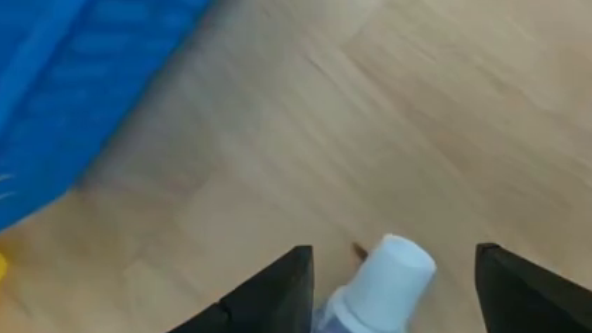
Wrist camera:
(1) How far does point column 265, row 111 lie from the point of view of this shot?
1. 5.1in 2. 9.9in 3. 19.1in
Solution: 1
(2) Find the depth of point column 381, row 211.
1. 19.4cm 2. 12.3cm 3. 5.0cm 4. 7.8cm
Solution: 2
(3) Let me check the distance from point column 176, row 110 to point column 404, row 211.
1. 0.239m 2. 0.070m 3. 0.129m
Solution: 2
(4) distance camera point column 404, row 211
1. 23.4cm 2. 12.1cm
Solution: 2
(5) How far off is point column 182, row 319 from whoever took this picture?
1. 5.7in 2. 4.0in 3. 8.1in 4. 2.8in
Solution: 1
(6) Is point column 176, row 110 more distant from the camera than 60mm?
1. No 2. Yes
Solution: 2
